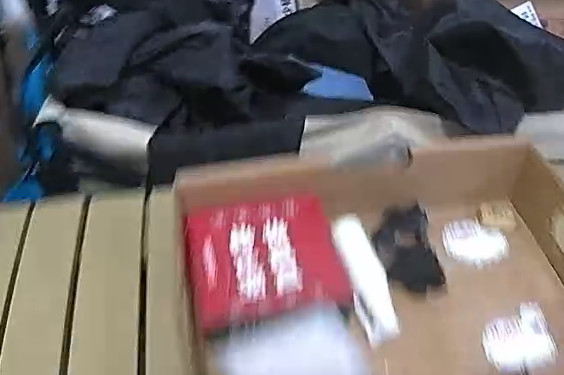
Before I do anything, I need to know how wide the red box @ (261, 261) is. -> 0.106m
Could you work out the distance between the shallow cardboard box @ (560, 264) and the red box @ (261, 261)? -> 0.254m
